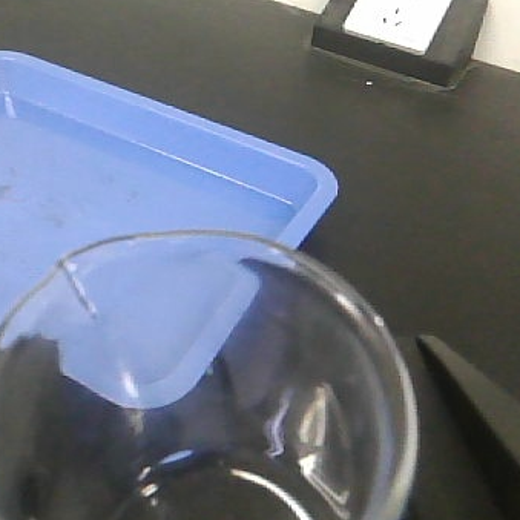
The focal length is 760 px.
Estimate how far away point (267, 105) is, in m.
0.676
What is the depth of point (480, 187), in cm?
59.7
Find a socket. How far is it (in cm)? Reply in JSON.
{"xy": [376, 43], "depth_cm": 75.7}
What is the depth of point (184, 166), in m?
0.574
